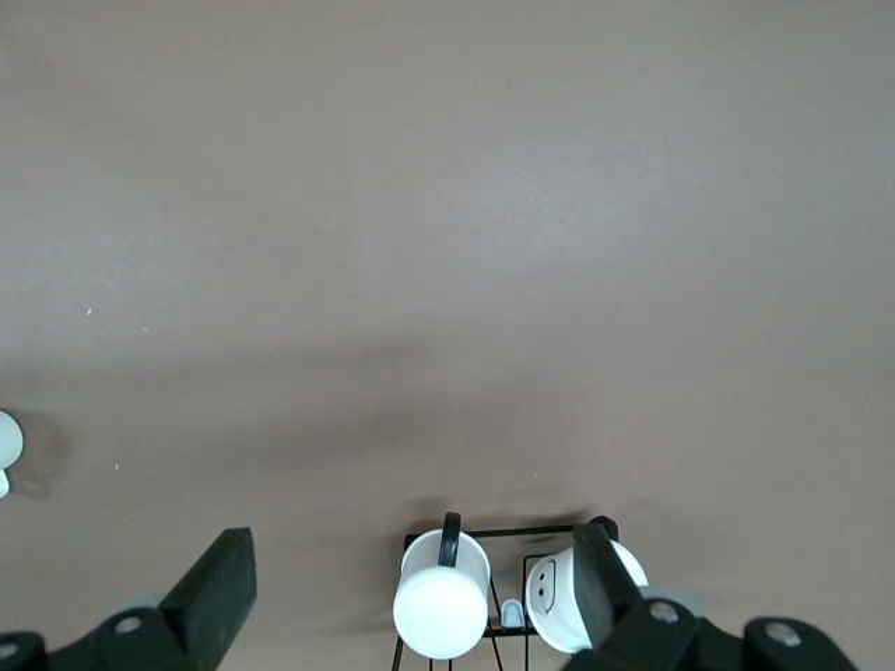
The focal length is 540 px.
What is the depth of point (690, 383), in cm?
60.5
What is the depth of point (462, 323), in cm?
60.4
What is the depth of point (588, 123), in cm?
56.5
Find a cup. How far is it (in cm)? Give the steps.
Position in the image: (439, 611)
Endpoints: (399, 583), (487, 589)
Size in the image = sqrt((487 - 399)^2 + (589 - 583)^2) = 88 px
Real size: about 8.4 cm
Distance = focal length * real size / size in the image = 540 * 8.4 / 88 = 51.5 cm
